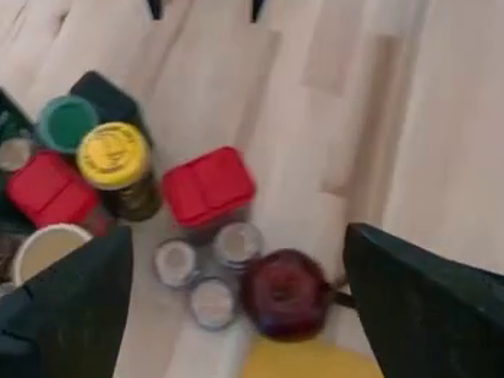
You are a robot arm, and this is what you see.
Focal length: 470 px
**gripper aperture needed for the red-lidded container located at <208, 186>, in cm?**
6.5 centimeters

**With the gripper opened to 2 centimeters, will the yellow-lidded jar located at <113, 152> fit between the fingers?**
no

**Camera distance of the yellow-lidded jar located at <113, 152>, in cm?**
33.5 centimeters

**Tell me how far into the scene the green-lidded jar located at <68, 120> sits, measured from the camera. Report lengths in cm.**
35.7 centimeters

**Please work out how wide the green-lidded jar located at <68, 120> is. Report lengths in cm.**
3.8 centimeters

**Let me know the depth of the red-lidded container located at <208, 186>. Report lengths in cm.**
35.1 centimeters

